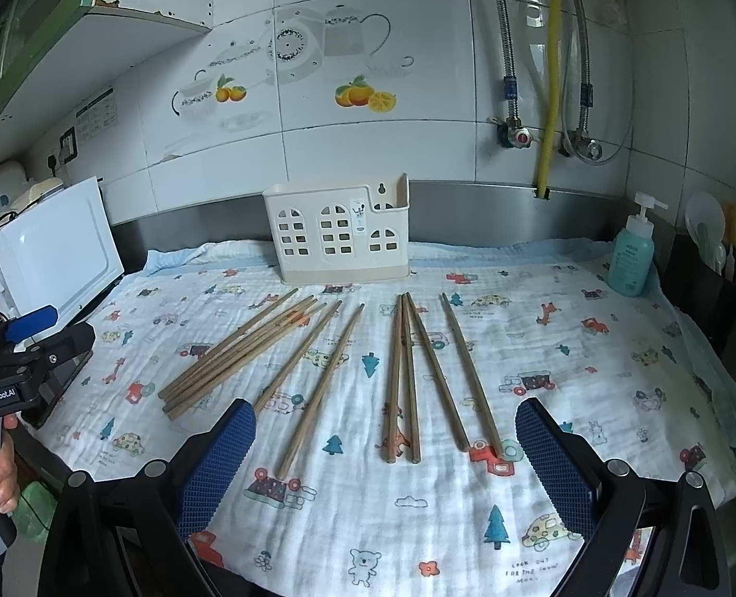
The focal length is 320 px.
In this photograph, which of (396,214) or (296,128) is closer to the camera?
(396,214)

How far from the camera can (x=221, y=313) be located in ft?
1.37

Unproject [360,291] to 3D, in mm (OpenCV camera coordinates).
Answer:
(-10, -10, 436)

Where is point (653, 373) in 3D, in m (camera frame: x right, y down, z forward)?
(0.319, 0.081, 0.246)

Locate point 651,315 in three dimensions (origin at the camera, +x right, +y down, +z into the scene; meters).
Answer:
(0.406, 0.020, 0.328)

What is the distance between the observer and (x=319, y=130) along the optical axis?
49.6cm

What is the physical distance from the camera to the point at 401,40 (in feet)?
1.30

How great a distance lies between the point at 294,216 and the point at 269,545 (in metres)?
0.38

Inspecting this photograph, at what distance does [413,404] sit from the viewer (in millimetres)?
262

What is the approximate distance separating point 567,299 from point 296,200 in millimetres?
388

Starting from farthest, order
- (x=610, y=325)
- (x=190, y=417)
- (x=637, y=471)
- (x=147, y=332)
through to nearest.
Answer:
(x=147, y=332) > (x=610, y=325) > (x=190, y=417) > (x=637, y=471)

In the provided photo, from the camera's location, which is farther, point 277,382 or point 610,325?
point 610,325

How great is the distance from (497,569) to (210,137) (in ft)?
2.36

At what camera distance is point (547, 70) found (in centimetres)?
38.3

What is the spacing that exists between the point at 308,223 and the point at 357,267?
0.304 ft

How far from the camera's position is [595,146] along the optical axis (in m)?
0.37

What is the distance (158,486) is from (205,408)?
0.842 ft

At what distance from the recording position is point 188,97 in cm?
46.1

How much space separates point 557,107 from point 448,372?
46.4 cm

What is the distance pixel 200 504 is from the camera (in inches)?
2.47

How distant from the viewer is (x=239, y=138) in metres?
0.51

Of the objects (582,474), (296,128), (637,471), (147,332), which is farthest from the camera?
(296,128)

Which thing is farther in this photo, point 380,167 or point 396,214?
point 380,167
